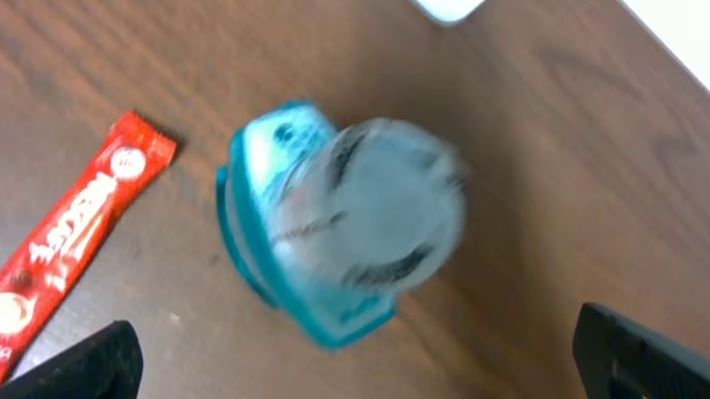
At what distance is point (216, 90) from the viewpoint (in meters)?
0.238

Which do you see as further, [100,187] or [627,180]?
[627,180]

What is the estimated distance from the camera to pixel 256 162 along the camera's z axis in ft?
0.416

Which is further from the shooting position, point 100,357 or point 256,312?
point 256,312

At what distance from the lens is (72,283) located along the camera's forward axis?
0.200m

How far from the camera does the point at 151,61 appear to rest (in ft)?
0.747

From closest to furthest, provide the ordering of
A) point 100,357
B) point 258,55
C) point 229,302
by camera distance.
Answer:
point 100,357 < point 229,302 < point 258,55

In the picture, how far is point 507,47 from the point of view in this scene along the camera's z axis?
12.49 inches

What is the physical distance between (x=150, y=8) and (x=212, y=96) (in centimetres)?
5.8

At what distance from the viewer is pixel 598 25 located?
13.97 inches

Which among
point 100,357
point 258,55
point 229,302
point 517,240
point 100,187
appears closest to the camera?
point 100,357

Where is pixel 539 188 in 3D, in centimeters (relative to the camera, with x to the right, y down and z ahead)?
(13.4, -0.8, 31.3)

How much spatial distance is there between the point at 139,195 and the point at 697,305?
0.430 meters

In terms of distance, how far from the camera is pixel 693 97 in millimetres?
389

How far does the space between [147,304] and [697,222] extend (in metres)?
0.431

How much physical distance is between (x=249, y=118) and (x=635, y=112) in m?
0.316

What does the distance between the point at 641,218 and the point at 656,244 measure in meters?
0.025

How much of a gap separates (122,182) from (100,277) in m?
0.049

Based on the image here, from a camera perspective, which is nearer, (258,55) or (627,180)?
(258,55)

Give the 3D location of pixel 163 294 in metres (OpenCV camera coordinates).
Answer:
(-0.098, 0.049, 0.218)

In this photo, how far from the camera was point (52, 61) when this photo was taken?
0.691 feet

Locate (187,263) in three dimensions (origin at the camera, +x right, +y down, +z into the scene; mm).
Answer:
(-88, 33, 223)

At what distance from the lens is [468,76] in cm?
30.1
